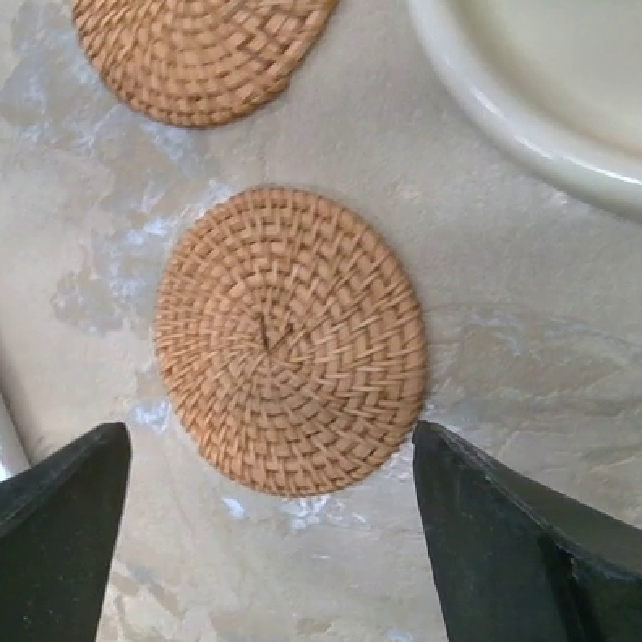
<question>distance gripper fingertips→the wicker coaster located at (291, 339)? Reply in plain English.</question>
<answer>Straight-line range from the fingertips to the wicker coaster located at (291, 339): 5.9 cm.</answer>
